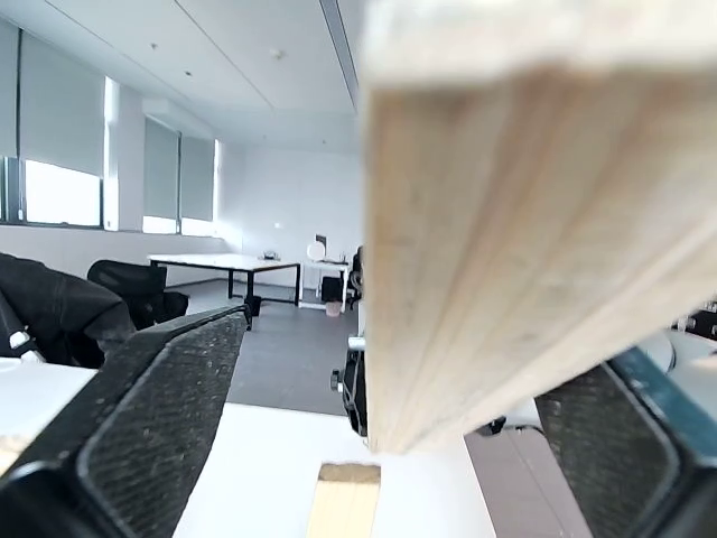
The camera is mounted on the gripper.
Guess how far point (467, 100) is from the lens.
Approx. 36 mm.
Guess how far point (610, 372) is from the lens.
Approx. 61 mm.
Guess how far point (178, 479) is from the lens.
Approx. 67 mm.
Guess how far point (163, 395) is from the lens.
Approx. 62 mm.
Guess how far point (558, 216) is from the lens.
Approx. 42 mm.
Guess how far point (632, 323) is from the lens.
Approx. 58 mm.
